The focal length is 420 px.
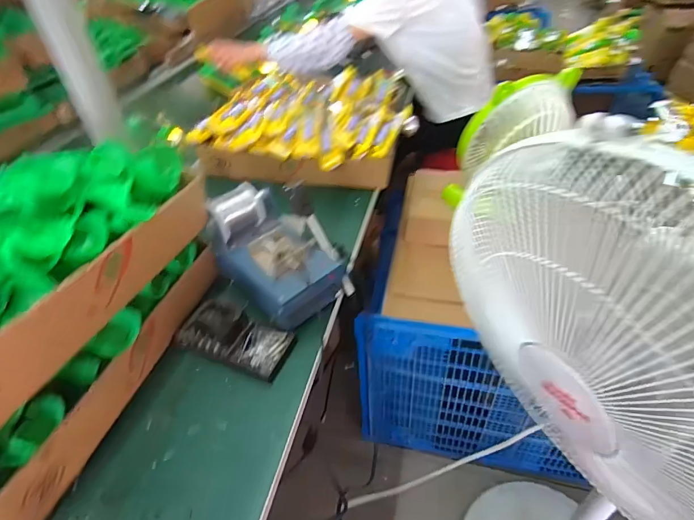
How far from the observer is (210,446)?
0.488 m

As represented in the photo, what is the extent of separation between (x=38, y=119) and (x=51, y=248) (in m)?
0.880

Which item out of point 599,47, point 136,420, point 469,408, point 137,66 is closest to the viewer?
point 136,420

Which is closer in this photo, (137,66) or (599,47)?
(137,66)

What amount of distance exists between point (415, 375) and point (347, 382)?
1.013 feet

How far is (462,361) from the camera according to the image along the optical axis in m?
0.881

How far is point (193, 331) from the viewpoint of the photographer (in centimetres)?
55.8

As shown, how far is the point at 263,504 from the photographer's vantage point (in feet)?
1.444

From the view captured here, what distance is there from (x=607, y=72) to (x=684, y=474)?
70.91 inches

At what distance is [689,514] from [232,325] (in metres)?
0.482

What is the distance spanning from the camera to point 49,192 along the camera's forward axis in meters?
0.431

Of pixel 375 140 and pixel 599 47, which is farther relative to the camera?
pixel 599 47

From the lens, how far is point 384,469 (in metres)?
1.160

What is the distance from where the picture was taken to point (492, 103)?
79.6 cm

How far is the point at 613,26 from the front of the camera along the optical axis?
181.5 centimetres

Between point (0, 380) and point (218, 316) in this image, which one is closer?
point (0, 380)

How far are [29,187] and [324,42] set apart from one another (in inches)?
37.80

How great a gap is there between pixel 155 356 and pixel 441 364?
1.935 feet

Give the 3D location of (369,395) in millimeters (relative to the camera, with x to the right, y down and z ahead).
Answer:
(58, 344, 1068)

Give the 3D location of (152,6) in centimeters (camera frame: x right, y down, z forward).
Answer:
(-86.4, -112.9, 186.9)

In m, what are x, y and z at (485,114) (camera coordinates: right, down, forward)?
(0.266, -0.280, 0.807)

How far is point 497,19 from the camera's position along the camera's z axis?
1.979m

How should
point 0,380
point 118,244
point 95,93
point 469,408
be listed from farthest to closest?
point 469,408, point 95,93, point 118,244, point 0,380
